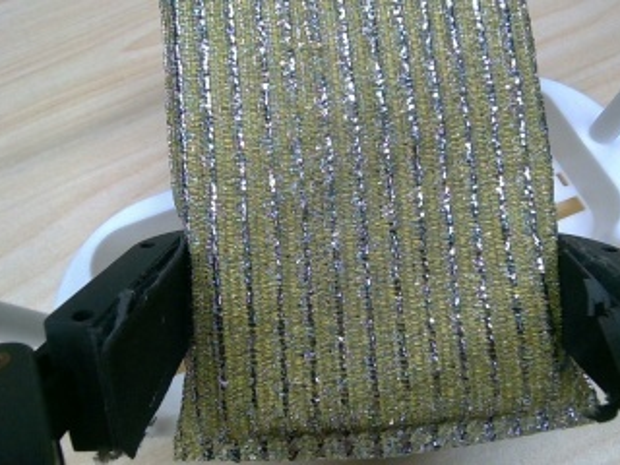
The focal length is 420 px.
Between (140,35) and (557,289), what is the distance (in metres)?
0.180

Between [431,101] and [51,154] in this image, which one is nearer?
[431,101]

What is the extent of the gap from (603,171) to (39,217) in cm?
18.3

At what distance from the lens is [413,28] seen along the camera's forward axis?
0.291 ft

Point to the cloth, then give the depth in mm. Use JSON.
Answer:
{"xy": [361, 194], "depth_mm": 85}

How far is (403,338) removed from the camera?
3.24 inches

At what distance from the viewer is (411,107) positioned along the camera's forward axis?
0.283ft

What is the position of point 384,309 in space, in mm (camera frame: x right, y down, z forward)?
(15, 15, 83)

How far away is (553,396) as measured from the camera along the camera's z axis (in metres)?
0.080

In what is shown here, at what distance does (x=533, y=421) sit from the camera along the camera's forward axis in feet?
0.263

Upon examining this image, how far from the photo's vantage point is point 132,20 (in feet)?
0.596

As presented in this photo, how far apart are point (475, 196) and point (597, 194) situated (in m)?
0.056

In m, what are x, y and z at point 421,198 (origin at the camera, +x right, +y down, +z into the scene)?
(0.023, -0.007, 0.085)

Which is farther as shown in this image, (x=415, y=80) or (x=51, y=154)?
(x=51, y=154)

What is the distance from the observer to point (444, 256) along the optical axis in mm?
84

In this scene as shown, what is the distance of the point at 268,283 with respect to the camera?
8.4 centimetres

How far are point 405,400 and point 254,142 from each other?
0.060 meters
